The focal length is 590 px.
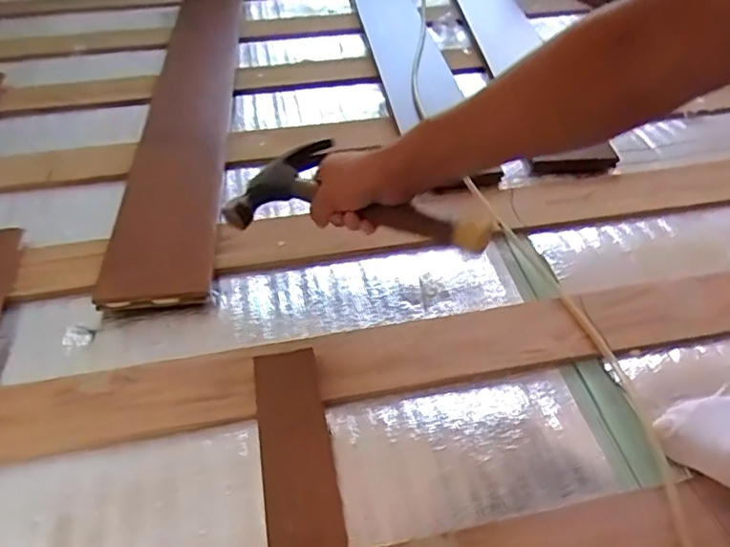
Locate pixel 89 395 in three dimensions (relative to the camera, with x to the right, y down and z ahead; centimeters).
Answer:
(-26.5, 11.7, 56.5)

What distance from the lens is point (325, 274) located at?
0.691 metres

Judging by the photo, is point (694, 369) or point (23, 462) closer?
point (23, 462)

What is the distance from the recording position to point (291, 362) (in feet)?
1.925

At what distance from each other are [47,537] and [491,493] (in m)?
0.372

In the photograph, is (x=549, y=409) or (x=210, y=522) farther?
(x=549, y=409)

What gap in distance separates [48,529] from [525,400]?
0.437 metres

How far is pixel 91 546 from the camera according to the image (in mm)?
477

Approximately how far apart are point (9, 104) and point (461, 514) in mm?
937

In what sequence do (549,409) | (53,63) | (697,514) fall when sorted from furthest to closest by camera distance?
(53,63) → (549,409) → (697,514)

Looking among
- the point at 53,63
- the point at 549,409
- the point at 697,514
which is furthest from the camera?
the point at 53,63

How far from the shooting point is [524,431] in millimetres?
550

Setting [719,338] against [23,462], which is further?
[719,338]

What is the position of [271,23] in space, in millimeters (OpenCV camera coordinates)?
(-187, -502, 1180)

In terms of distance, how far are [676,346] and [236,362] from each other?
0.455 meters

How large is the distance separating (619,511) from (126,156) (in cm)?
80.2

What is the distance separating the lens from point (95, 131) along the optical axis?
0.997 m

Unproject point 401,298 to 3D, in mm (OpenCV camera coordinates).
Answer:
(42, 29, 670)

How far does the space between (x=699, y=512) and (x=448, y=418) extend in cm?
21.9

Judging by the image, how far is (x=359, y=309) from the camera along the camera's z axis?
657 mm

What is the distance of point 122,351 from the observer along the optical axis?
2.042 feet

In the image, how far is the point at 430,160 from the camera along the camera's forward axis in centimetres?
54.3

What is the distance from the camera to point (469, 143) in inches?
20.37
